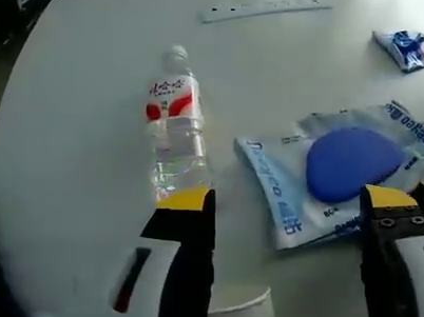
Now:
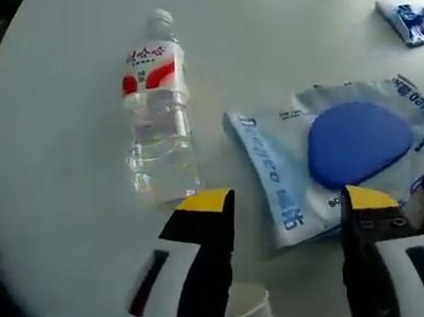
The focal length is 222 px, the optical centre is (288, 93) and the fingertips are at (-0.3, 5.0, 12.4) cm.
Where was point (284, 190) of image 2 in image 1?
[285, 203]
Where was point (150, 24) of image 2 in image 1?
[166, 58]
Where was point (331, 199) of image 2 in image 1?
[326, 210]
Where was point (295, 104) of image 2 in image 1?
[296, 130]
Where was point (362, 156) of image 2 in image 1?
[354, 174]
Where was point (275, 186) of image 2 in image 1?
[277, 199]
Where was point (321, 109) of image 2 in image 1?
[318, 134]
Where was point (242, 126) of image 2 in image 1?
[250, 149]
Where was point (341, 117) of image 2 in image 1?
[336, 141]
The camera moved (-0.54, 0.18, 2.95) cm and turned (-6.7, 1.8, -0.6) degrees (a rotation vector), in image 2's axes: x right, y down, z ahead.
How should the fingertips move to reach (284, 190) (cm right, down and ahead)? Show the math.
Match in image 1: (285, 203)
Lens distortion: too large to triangulate
Depth by eye: about 13.3 cm
Right of the camera: about -0.2 cm
Down from the camera: about 6.3 cm
Offset = (right, down, depth) - fingertips = (-0.2, 6.3, 13.3) - (-0.3, 5.0, 12.4) = (0.1, 1.3, 0.9) cm
Would the fingertips close on that exact spot? maybe
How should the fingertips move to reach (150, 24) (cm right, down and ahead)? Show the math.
Match in image 1: (166, 58)
Lens distortion: too large to triangulate
Depth by eye: about 17.3 cm
Right of the camera: about -13.0 cm
Down from the camera: about -6.5 cm
Offset = (right, down, depth) - fingertips = (-13.0, -6.5, 17.3) - (-0.3, 5.0, 12.4) = (-12.7, -11.5, 4.9) cm
Would the fingertips close on that exact spot? no
